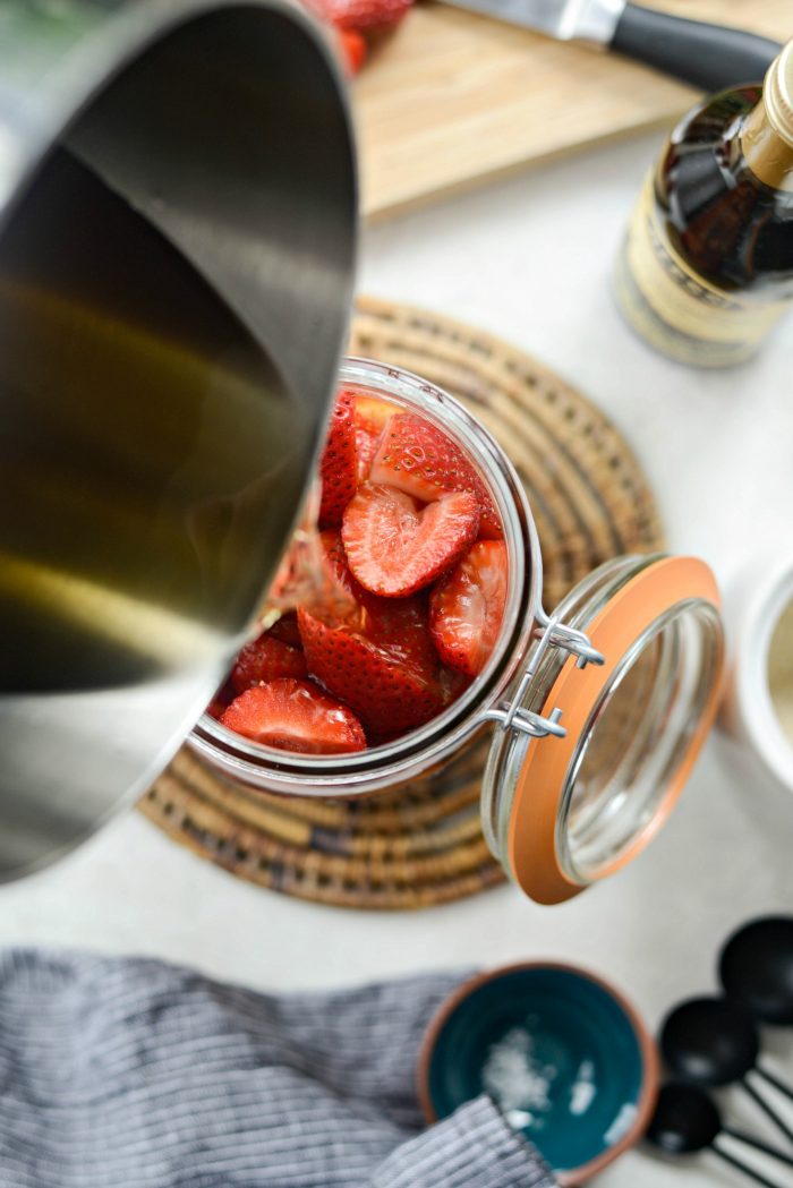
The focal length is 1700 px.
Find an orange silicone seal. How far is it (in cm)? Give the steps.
Location: (576, 717)
Endpoints: (526, 892), (678, 557)
Size in pixels = sqrt((678 - 526)^2 + (892 - 557)^2) = 368 px
True size: about 10.0 cm
Distance = focal length * true size / size in pixels = 1700 * 10.0 / 368 = 46.2 cm
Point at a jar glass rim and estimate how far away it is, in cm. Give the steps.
Location: (496, 667)
Endpoints: (335, 792), (488, 435)
Size in pixels = sqrt((488 - 335)^2 + (792 - 435)^2) = 388 px
True size: about 10.7 cm
Distance = focal length * true size / size in pixels = 1700 * 10.7 / 388 = 46.9 cm
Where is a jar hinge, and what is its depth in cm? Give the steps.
Location: (546, 641)
Endpoints: (518, 729), (571, 627)
Size in pixels = sqrt((571 - 518)^2 + (729 - 627)^2) = 115 px
True size: about 3.1 cm
Distance = focal length * true size / size in pixels = 1700 * 3.1 / 115 = 45.8 cm
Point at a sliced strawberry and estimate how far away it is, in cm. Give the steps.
Location: (295, 719)
Endpoints: (230, 706), (365, 735)
Size in pixels = sqrt((365 - 230)^2 + (735 - 706)^2) = 138 px
True size: about 3.8 cm
Distance = focal length * true size / size in pixels = 1700 * 3.8 / 138 = 46.8 cm
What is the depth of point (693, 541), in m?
0.583
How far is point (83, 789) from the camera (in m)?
0.392
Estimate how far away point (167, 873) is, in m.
0.577
